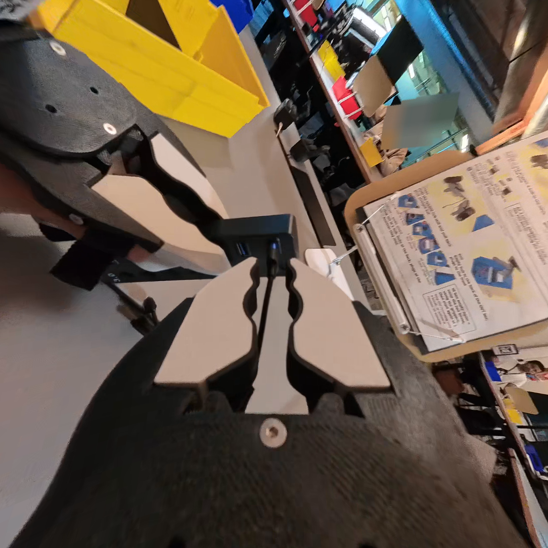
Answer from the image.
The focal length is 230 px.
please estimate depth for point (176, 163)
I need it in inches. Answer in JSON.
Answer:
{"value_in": 6}
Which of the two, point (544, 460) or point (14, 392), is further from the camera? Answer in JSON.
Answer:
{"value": "point (544, 460)"}
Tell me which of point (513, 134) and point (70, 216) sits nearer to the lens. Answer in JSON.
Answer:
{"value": "point (70, 216)"}
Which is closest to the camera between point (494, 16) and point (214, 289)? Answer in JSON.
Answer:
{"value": "point (214, 289)"}
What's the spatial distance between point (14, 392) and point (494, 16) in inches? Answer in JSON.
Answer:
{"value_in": 303}
